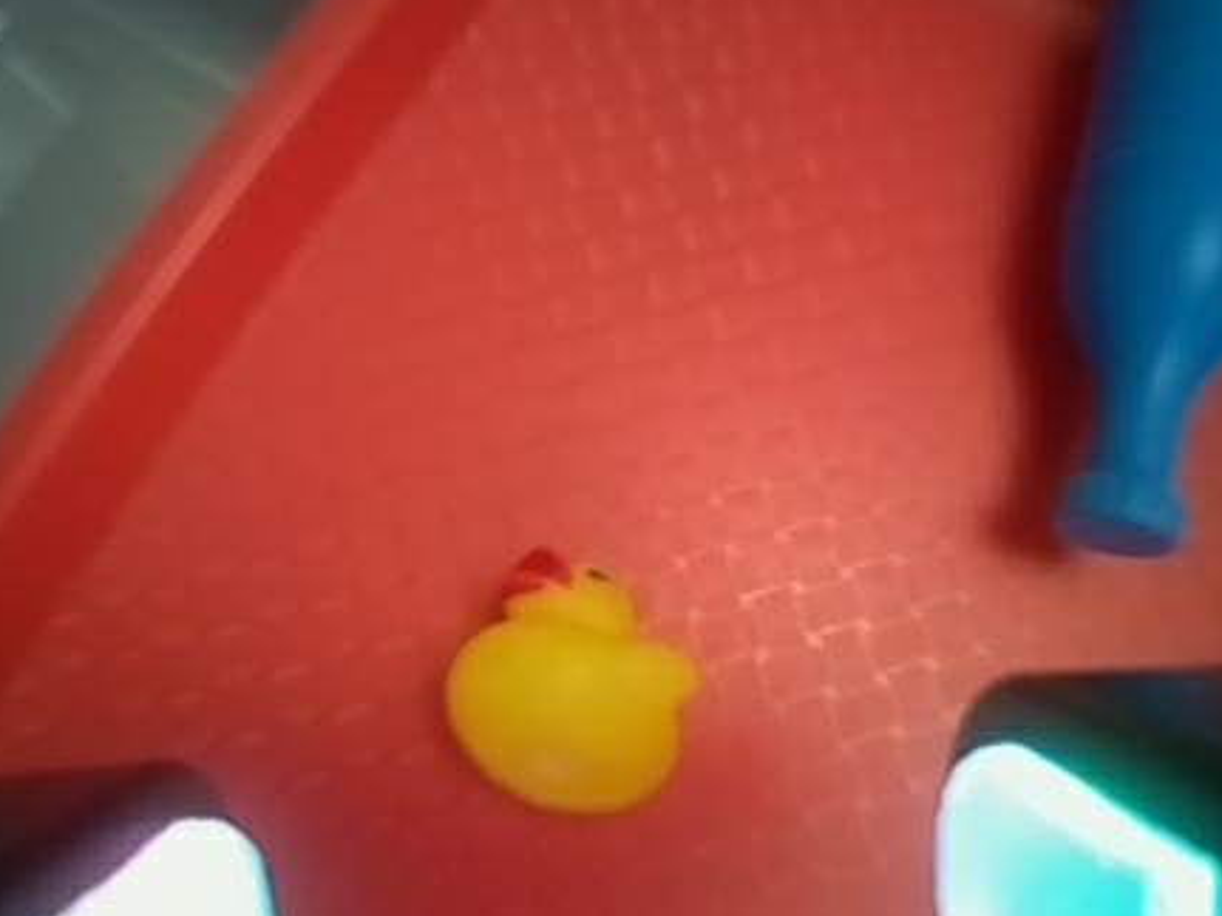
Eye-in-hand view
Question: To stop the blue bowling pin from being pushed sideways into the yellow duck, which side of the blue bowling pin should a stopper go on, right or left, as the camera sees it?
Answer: left

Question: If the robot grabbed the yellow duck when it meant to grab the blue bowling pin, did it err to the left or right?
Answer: left

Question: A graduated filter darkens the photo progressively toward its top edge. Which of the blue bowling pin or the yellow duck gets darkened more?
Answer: the blue bowling pin

